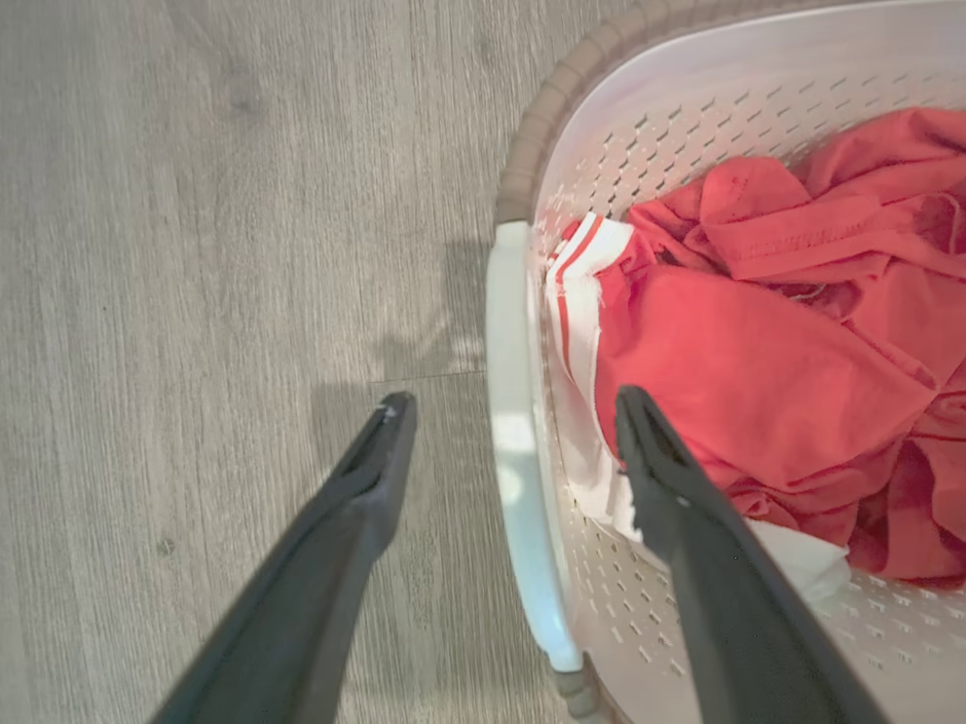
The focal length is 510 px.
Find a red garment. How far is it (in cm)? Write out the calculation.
Location: (827, 325)
Endpoints: (802, 530), (888, 114)
Apparent size = √((888 - 802)² + (530 - 114)²) = 425 px
Real size ≈ 19.4 cm
Distance from the camera = focal length × real size / apparent size = 510 × 19.4 / 425 = 23.3 cm
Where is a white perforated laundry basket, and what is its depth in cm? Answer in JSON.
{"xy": [732, 70], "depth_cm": 17.4}
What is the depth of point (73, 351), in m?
0.29
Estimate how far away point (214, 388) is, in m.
0.30
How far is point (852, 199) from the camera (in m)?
0.22
